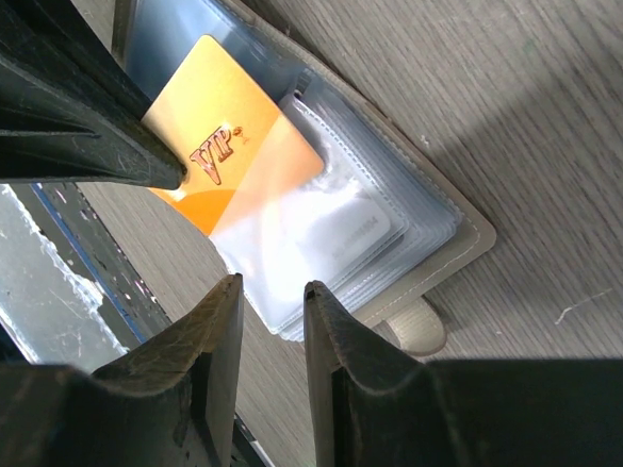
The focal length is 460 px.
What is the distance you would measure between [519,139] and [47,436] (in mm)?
124

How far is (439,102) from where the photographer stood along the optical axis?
132 mm

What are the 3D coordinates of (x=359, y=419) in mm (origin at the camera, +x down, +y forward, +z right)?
(21, 53, 5)

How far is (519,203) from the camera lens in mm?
132

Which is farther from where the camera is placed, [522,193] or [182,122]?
[182,122]

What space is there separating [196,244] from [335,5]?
150mm

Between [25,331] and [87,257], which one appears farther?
[25,331]

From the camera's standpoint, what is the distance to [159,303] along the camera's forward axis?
311mm

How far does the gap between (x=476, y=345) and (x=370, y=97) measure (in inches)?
3.66

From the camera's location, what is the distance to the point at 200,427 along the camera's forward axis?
0.075 metres

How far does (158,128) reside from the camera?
0.544 ft

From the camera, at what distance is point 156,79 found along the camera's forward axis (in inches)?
6.89

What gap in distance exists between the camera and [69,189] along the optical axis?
1.028ft

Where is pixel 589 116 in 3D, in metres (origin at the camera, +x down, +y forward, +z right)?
(-0.028, 0.112, 0.066)

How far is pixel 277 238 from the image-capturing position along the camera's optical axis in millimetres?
174

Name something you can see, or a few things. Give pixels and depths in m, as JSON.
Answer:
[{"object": "card", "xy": [232, 162], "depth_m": 0.164}]

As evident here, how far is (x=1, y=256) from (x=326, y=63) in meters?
0.517

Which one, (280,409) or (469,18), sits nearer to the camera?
(469,18)
